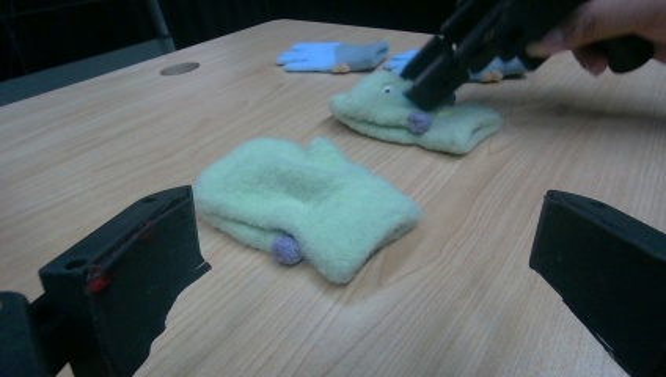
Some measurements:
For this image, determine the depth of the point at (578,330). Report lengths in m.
0.13 meters.
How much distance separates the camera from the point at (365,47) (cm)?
37 centimeters.
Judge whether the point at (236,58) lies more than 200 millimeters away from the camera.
Yes.
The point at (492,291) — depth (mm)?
146 millimeters.
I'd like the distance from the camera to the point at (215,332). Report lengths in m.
0.14 meters.
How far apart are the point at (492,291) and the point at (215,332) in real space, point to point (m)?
0.12 meters.
